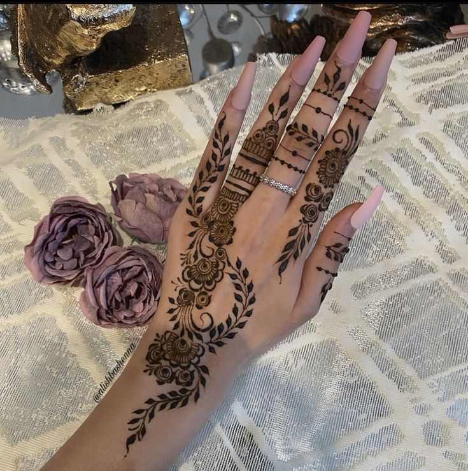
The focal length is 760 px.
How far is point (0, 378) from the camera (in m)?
0.383
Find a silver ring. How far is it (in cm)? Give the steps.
Position in the image: (277, 185)
Edges: (259, 176), (295, 193)
Span in the image = √((295 − 259)² + (193 − 176)²) = 40 px
Real span ≈ 2.0 cm
Distance from the camera = focal length × real span ÷ span in the image = 760 × 2.0 ÷ 40 = 38.0 cm
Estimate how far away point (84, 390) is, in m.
0.382
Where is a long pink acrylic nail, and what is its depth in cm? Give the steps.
Position in the image: (354, 38)
Edges: (344, 61), (366, 11)
Span in the image = √((366 − 344)² + (61 − 11)²) = 55 px
Real span ≈ 2.6 cm
Distance from the camera = focal length × real span ÷ span in the image = 760 × 2.6 ÷ 55 = 35.9 cm
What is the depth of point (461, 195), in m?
0.431
